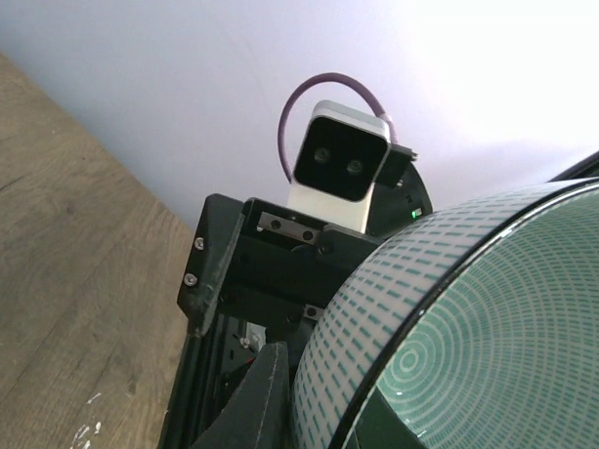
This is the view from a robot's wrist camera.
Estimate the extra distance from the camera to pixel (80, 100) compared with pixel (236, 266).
0.355 m
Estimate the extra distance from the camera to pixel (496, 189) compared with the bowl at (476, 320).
0.619 m
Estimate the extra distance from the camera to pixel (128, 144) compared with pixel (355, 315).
0.547 m
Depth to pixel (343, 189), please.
0.213 m
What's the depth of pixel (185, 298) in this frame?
0.203 m
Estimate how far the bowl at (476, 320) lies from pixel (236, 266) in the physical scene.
0.140 m
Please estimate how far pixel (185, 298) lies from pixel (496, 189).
0.707 m
